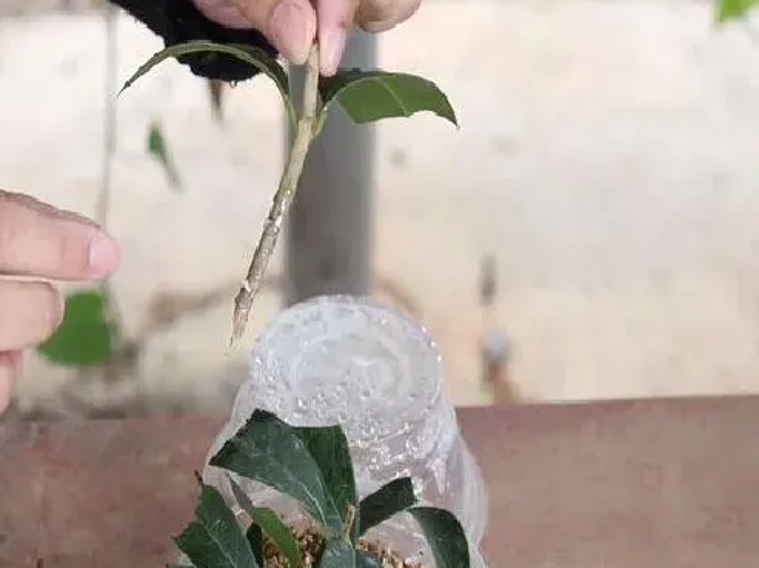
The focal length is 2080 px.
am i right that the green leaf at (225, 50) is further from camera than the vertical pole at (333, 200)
No.

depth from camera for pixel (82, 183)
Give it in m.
1.47

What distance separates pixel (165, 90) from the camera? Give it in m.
1.57

